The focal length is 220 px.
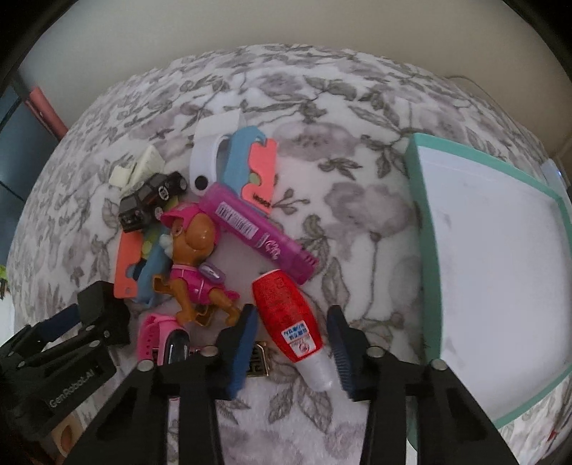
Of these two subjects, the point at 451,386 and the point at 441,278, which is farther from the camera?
the point at 441,278

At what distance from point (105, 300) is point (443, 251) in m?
0.251

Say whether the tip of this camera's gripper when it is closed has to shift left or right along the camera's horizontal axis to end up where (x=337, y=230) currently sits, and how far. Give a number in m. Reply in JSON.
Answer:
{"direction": "right", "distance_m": 0.032}

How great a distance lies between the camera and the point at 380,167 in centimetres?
16.4

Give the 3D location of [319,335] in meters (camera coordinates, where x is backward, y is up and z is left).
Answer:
(-0.113, -0.045, -0.016)

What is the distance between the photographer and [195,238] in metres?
0.118

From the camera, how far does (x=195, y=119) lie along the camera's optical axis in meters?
0.209

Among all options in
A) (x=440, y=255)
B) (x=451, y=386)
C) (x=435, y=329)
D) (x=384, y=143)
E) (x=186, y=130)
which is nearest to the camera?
(x=451, y=386)

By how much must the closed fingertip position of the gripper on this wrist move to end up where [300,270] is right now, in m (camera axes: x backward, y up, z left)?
(-0.001, 0.026, -0.005)

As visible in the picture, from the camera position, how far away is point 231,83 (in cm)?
22.9

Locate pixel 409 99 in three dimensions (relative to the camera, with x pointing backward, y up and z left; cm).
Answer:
(-19.6, 19.2, -15.0)

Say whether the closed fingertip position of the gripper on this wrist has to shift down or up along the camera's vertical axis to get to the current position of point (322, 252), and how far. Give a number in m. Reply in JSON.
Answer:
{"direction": "up", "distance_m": 0.036}

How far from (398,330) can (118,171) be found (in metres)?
0.277

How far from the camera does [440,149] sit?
0.142 m

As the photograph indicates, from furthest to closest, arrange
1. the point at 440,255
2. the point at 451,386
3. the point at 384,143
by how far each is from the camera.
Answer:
the point at 384,143, the point at 440,255, the point at 451,386

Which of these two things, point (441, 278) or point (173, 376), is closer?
point (173, 376)

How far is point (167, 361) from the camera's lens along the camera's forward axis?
9.7 cm

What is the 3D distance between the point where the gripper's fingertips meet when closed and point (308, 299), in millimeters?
14

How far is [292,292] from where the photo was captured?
11.6cm

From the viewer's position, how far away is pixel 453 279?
0.127m

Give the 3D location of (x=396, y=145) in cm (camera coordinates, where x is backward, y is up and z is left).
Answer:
(-17.1, 10.0, -9.9)

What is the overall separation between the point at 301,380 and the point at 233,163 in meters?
0.143

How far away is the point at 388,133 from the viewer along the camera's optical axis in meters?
0.176

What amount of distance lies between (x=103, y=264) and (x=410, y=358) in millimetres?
269

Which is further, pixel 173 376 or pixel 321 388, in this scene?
pixel 321 388

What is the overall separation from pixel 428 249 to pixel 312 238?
0.079m

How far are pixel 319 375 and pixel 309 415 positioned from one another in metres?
0.034
